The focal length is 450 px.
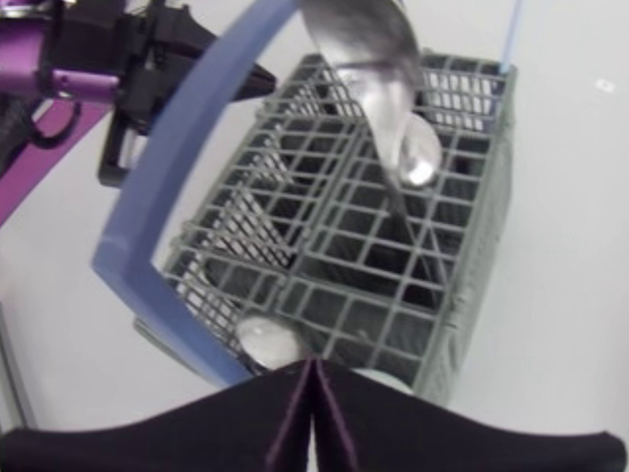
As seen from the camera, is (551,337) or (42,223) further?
(42,223)

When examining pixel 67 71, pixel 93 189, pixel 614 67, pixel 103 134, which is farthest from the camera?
pixel 103 134

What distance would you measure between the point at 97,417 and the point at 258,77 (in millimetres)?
307

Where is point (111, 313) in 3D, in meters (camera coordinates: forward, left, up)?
(0.394, 0.195, -0.073)

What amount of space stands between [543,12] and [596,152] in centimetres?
24.0

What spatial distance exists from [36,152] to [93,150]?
18.7 cm

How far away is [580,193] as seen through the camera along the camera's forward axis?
303 millimetres

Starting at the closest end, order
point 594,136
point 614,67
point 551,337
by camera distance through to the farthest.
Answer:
1. point 551,337
2. point 594,136
3. point 614,67

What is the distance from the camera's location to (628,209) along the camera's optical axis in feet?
0.922

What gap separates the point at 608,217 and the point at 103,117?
67.8 cm

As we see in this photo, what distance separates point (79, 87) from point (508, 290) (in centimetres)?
31.3

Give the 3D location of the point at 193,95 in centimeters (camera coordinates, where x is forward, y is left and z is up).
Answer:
(13.6, 3.9, 4.6)

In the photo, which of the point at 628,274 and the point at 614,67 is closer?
the point at 628,274

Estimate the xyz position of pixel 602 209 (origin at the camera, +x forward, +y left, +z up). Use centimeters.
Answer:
(28.9, -21.8, 2.2)

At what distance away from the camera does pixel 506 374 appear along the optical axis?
25.3cm

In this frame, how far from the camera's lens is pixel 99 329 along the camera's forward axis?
0.387m

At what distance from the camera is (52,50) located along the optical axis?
0.225 metres

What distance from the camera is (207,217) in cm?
24.1

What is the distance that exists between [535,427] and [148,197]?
24.5cm

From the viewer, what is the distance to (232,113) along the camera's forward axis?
1.641 ft

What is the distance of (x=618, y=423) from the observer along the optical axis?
20.9 centimetres

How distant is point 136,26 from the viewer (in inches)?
9.75

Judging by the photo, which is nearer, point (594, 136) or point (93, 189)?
point (594, 136)
